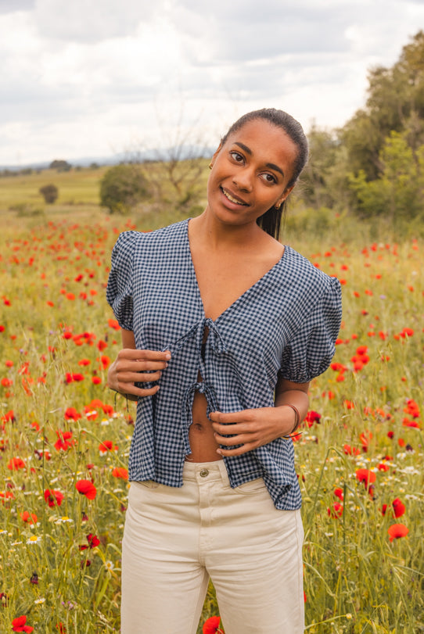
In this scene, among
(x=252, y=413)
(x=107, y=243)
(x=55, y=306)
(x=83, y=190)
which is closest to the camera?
(x=252, y=413)

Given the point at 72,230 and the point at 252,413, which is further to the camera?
the point at 72,230

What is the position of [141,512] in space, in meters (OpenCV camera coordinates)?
(-0.17, 0.48, 1.49)

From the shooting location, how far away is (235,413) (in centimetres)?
139

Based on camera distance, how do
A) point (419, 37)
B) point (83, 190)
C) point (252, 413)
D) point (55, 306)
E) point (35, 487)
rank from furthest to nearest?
point (83, 190) → point (419, 37) → point (55, 306) → point (35, 487) → point (252, 413)

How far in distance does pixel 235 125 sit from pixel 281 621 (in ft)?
4.12

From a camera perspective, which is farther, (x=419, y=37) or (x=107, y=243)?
(x=419, y=37)

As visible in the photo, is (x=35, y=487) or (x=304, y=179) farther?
(x=35, y=487)

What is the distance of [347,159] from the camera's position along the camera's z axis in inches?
677

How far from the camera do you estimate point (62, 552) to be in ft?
6.70

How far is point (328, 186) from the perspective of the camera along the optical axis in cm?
1878

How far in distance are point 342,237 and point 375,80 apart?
7.49 m

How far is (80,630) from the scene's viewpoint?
189 cm

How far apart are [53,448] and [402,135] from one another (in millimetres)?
13955

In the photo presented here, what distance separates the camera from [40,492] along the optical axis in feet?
7.39

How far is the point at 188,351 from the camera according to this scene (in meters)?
1.47

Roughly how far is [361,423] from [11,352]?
3.47 metres

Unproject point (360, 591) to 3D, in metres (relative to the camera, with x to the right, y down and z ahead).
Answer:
(0.51, 0.94, 2.06)

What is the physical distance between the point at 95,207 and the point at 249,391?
109 ft

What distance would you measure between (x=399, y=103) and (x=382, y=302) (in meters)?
12.5

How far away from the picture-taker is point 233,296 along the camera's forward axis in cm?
152

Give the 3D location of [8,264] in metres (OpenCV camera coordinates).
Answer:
(-2.86, -0.74, 8.52)

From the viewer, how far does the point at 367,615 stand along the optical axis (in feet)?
6.56
